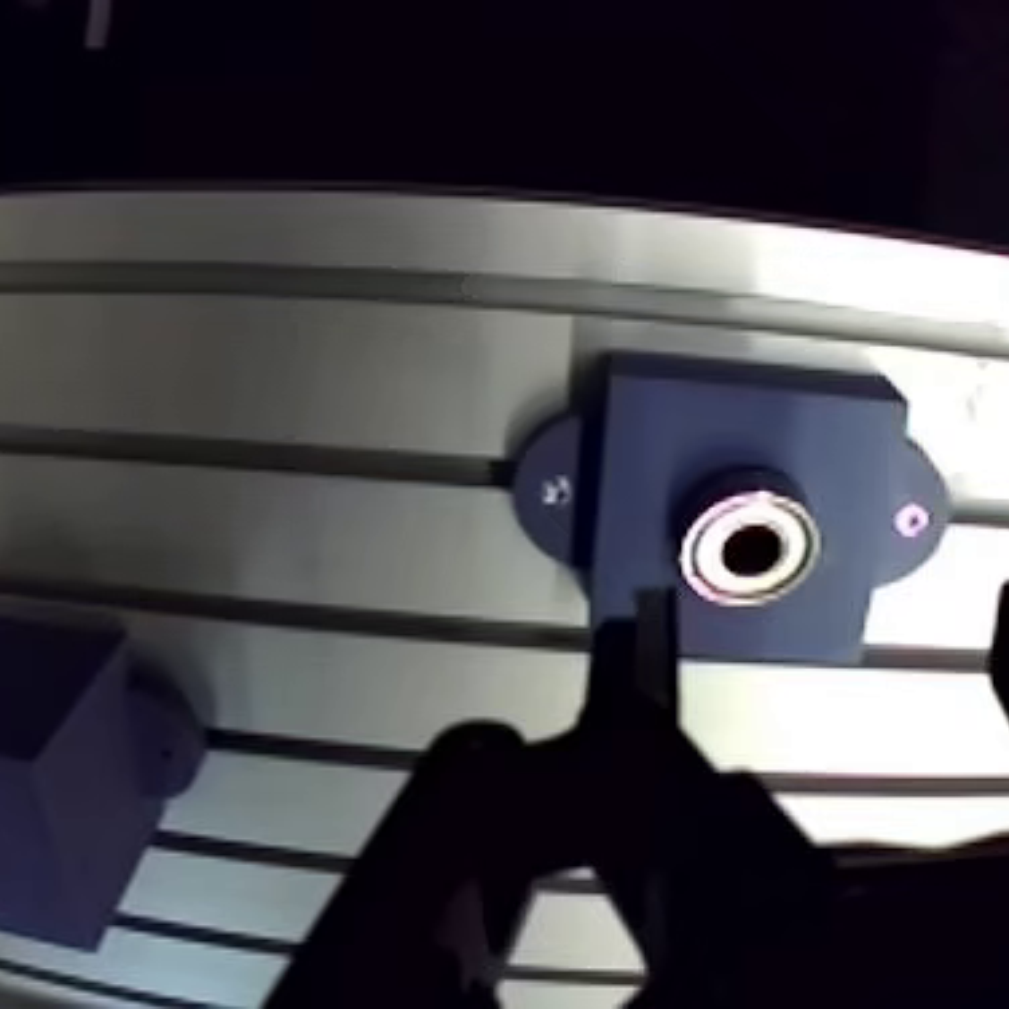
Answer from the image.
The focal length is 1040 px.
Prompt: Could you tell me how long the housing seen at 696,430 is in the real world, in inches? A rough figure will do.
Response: Roughly 5 inches at its longest.

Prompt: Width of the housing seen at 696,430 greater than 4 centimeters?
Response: Yes

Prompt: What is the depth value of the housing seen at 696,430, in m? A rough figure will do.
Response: Somewhere near 0.25 meters.

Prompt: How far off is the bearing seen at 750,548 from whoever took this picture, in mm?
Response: 262 millimeters.

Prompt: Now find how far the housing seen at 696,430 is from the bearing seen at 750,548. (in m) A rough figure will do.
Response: approx 0.03 meters

